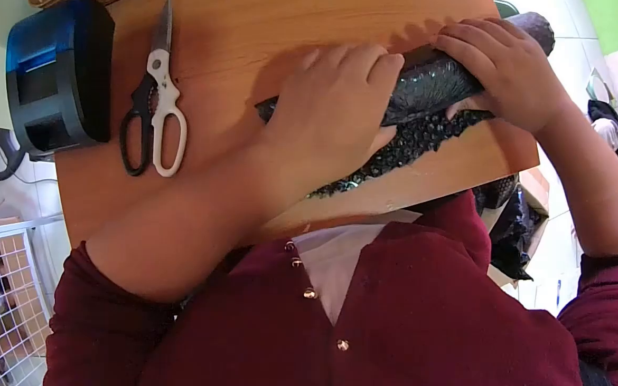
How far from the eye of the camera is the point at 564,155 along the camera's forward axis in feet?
0.834

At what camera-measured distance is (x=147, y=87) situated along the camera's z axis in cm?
30.4

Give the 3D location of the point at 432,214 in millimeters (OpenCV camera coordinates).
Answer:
(181, 34, 455)

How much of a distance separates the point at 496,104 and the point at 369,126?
0.146m

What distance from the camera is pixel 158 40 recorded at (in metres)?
0.301

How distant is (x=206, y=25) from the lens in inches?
12.30

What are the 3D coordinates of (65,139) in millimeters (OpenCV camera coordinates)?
(-265, -51, 276)

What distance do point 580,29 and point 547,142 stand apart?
5.240 feet

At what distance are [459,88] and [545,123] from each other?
96mm

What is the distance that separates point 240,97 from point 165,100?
0.080 metres

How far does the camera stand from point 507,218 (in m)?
0.746

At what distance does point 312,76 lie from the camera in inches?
9.29

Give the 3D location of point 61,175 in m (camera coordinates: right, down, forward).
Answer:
(-0.300, -0.013, 0.308)

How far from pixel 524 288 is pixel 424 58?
1303mm

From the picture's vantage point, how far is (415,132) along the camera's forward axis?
329 mm

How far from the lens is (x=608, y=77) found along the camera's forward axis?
1086mm

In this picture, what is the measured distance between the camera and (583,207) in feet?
0.820
